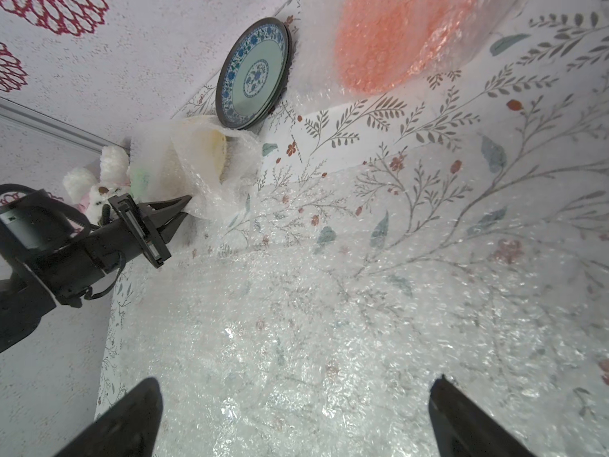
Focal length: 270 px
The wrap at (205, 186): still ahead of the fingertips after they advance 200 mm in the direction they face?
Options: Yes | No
Yes
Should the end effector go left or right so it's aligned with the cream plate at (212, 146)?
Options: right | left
left
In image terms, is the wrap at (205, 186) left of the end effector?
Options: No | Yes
Yes
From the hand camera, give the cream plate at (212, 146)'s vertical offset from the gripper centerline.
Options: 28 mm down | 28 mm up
28 mm up
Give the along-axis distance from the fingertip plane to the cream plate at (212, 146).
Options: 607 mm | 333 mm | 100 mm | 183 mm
333 mm
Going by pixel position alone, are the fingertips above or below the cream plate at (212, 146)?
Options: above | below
below
